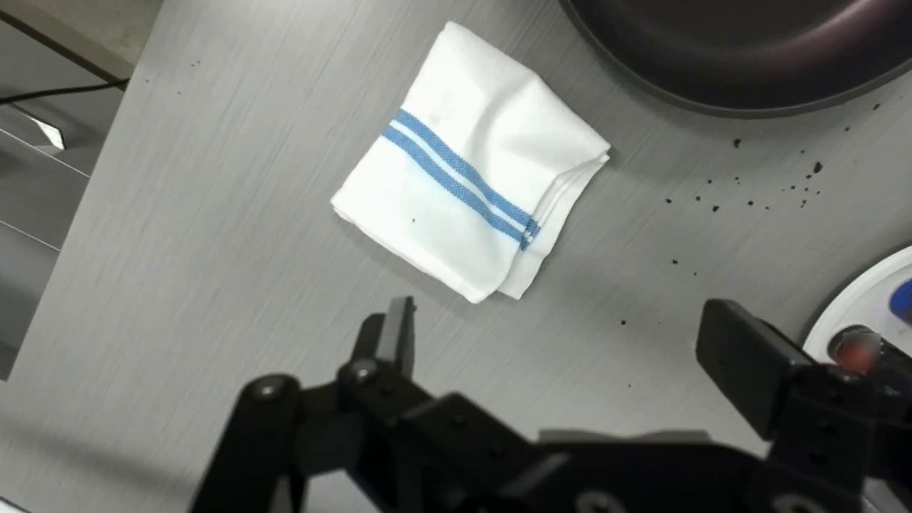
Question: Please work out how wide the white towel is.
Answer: 15.3 centimetres.

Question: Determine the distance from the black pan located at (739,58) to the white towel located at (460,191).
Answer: 21.4 centimetres.

